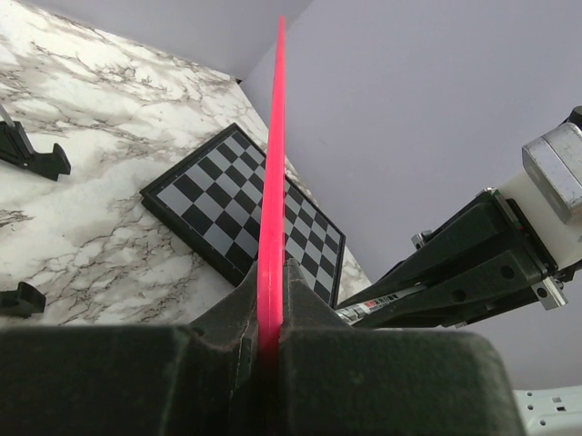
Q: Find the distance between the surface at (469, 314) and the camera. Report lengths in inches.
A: around 9.8 in
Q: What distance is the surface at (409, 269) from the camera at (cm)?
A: around 23.8 cm
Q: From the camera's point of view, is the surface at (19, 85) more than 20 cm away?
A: yes
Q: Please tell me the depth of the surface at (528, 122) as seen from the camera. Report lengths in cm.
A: around 62.3 cm
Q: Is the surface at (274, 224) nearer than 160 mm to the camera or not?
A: yes
